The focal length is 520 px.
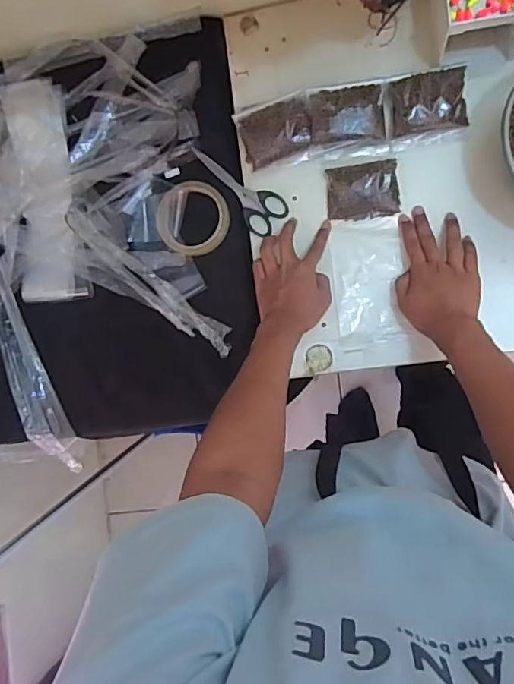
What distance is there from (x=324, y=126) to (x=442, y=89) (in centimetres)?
14.5

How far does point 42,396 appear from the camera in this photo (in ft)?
2.32

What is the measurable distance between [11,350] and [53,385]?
7.4 centimetres

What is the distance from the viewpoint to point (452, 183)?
0.66m

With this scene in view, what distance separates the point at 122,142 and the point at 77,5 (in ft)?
0.56

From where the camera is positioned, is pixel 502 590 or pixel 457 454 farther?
pixel 457 454

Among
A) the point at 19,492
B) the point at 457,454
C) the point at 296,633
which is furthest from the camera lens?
the point at 19,492

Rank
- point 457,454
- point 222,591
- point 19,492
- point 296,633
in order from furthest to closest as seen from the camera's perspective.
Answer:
point 19,492, point 457,454, point 222,591, point 296,633

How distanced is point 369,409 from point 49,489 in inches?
30.75

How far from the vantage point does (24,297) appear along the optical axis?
70.4 cm

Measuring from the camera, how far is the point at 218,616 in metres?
0.28

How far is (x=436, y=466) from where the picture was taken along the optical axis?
1.993ft

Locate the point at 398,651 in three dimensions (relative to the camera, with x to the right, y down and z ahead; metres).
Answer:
(0.070, 0.154, 0.262)

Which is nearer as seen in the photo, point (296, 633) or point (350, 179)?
point (296, 633)

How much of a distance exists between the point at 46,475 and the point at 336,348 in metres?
0.86

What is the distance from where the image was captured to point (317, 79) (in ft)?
2.27

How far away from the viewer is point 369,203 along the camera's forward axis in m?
0.66

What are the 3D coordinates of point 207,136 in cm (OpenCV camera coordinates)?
(-6.5, -27.4, 69.3)

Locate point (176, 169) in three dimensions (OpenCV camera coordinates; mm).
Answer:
(-108, -230, 696)

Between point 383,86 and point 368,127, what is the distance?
2.27 inches

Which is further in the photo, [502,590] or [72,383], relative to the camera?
[72,383]

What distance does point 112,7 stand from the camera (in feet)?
2.22

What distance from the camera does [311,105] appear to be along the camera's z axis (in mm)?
650
